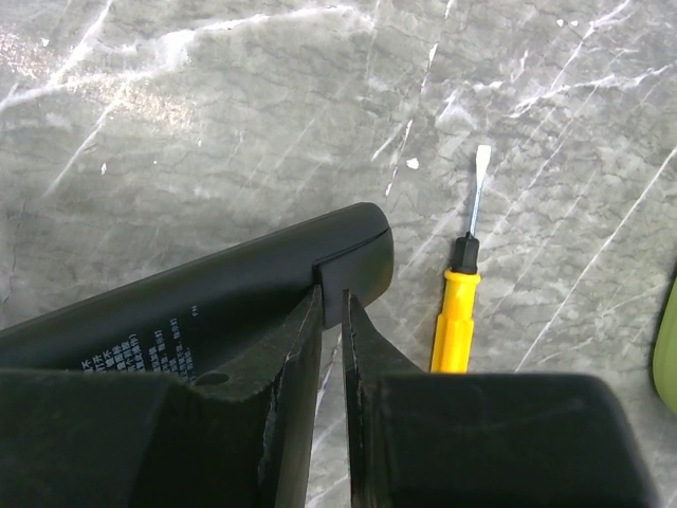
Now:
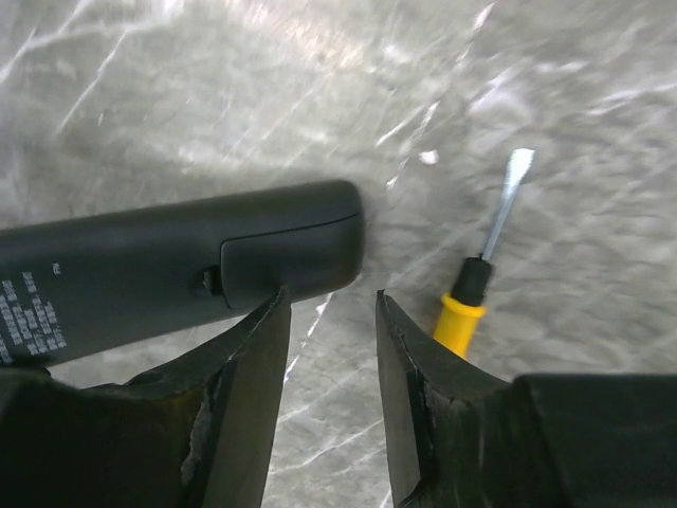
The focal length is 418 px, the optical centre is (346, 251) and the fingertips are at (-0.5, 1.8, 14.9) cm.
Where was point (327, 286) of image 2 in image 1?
[380, 290]
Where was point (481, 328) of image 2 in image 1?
[476, 294]
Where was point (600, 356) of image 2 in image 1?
[551, 295]
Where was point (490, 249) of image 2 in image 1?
[473, 228]
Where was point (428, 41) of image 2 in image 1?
[399, 73]
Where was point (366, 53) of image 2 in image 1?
[354, 85]
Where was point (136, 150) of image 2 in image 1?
[148, 196]
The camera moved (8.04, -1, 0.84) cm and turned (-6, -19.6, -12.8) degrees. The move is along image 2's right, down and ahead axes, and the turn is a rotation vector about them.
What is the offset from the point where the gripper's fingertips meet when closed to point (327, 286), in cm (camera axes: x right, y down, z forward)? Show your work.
Same point in image 1: (380, 290)
Lens distortion: small
Corrected for the turn = (380, 290) rotated by (6, 19.6, 12.8) degrees = (527, 272)
Disparity in x = 527 - 327 = 200 px
Pixels from centre = 527 - 346 = 181 px
Depth = (focal length * move right - pixels from centre * move ahead) / disparity = (418 * 8.04 - 181 * 0.84) / 200 = (3360.72 - 152.04) / 200 = 3208.68 / 200 = 16.0 cm
Right of the camera = (x - centre x) * depth / focal length = (327 - 346) * 16.0 / 418 = -0.7 cm
Down from the camera = (y - centre y) * depth / focal length = (286 - 251) * 16.0 / 418 = 1.3 cm
Offset = (right, down, depth) - fingertips = (-0.7, 1.3, 16.0) - (-0.5, 1.8, 14.9) = (-0.2, -0.5, 1.1) cm
Between the fingers? maybe
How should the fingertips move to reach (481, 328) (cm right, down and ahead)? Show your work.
Same point in image 1: (476, 294)
Lens distortion: small
Corrected for the turn = (476, 294) rotated by (6, 19.6, 12.8) degrees = (645, 304)
Disparity in x = 645 - 481 = 164 px
Pixels from centre = 645 - 346 = 299 px
Depth = (focal length * move right - pixels from centre * move ahead) / disparity = (418 * 8.04 - 299 * 0.84) / 164 = (3360.72 - 251.16) / 164 = 3109.56 / 164 = 19.0 cm
Right of the camera = (x - centre x) * depth / focal length = (481 - 346) * 19.0 / 418 = 6.1 cm
Down from the camera = (y - centre y) * depth / focal length = (328 - 251) * 19.0 / 418 = 3.5 cm
Offset = (right, down, depth) - fingertips = (6.1, 3.5, 19.0) - (-0.5, 1.8, 14.9) = (6.6, 1.7, 4.1) cm
Between the fingers? no
